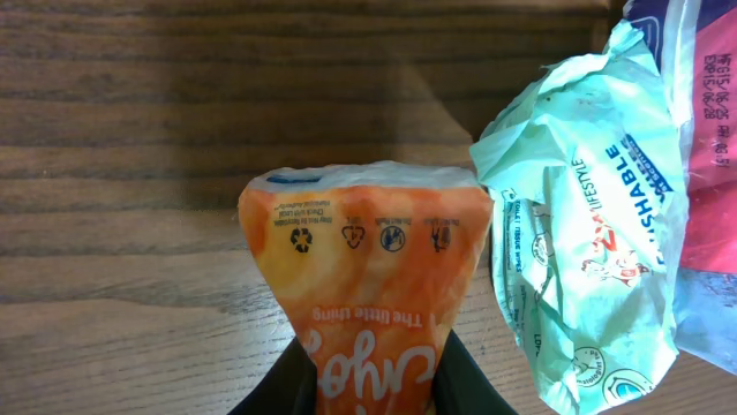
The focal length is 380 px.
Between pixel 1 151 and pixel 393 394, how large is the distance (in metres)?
0.124

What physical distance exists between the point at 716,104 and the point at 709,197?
25mm

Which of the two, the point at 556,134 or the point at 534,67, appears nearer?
the point at 556,134

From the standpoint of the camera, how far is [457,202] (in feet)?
0.235

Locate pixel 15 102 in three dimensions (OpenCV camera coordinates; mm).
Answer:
(-97, -29, 103)

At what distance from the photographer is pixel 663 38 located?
103 mm

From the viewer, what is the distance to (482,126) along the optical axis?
0.129 meters

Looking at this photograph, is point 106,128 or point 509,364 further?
point 509,364

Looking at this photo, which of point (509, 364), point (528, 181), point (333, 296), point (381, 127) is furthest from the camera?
point (509, 364)

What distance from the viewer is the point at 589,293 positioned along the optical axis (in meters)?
0.106

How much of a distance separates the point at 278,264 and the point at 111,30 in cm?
8.7

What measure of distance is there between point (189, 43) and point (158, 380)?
111 millimetres

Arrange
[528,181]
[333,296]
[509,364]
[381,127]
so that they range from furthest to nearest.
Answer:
[509,364] > [381,127] > [528,181] > [333,296]

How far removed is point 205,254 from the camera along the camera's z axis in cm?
12.2

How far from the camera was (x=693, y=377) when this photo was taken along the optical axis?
17.7 centimetres

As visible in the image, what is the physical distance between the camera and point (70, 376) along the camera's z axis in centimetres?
12.3

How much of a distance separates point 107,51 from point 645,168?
5.79 inches

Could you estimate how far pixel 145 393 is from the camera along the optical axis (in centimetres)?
12.9

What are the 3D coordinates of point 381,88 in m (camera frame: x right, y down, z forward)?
(0.004, -0.038, 0.120)

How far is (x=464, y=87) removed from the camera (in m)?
0.125

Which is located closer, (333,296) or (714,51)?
(333,296)

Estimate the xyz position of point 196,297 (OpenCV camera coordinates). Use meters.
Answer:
(-0.057, 0.030, 0.125)

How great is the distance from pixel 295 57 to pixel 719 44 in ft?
0.370
